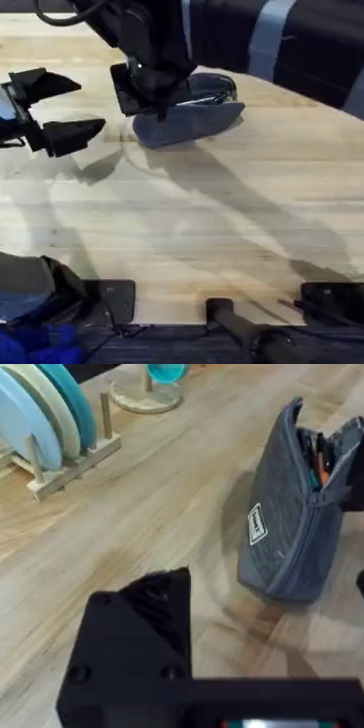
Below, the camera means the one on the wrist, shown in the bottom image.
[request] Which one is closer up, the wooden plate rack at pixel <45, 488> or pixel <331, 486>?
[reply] pixel <331, 486>
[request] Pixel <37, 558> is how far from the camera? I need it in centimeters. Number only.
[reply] 33.8
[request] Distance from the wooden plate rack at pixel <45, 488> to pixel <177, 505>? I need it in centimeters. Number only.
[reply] 13.6
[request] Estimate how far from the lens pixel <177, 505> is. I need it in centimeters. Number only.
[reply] 39.8
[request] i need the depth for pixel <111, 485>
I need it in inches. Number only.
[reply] 16.0
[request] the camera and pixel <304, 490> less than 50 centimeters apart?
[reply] yes
